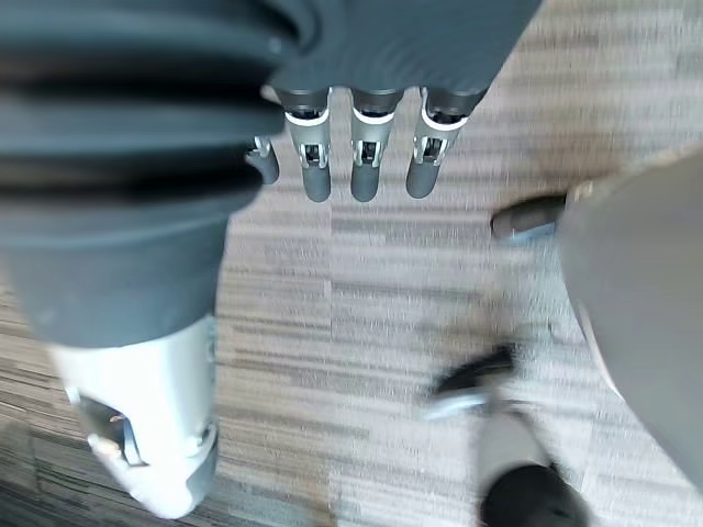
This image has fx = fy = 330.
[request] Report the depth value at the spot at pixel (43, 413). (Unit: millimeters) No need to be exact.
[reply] 999mm.
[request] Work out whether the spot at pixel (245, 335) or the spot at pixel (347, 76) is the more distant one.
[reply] The spot at pixel (245, 335).
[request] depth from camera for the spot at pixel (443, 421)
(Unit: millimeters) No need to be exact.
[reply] 699mm.
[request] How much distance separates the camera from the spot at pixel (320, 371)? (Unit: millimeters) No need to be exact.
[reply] 751mm.
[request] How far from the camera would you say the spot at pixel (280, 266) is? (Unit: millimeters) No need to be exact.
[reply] 731mm.
